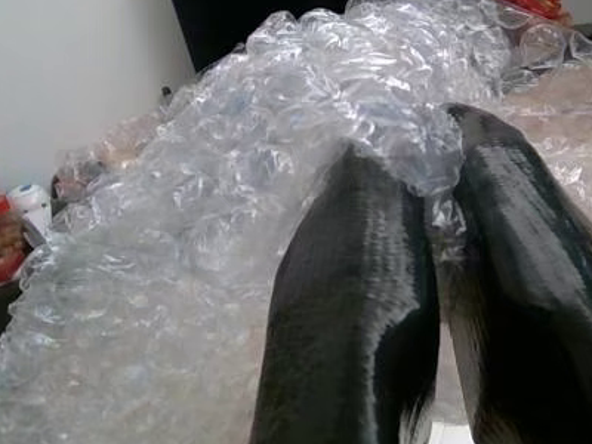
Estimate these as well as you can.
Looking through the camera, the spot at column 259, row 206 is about 10 centimetres away.
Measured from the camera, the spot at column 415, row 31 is 11 centimetres away.
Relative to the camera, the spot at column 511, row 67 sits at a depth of 12 centimetres.
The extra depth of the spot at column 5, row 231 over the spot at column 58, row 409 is 111 centimetres.
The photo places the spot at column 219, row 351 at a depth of 12 centimetres.
